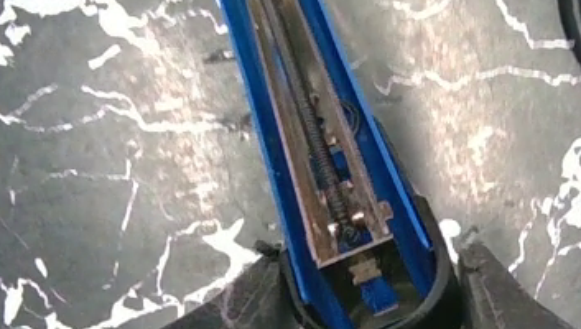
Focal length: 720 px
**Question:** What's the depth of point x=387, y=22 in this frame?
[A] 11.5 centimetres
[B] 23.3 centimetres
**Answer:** [B]

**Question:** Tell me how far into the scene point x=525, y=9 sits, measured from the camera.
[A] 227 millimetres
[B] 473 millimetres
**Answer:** [A]

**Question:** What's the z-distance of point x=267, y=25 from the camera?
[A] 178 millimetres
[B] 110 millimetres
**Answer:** [A]

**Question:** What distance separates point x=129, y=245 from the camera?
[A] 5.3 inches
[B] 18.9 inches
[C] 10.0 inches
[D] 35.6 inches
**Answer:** [C]

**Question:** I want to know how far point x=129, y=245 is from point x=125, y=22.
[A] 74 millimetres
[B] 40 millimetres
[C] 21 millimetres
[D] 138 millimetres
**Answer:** [A]

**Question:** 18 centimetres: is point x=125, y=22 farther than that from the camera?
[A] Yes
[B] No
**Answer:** [A]

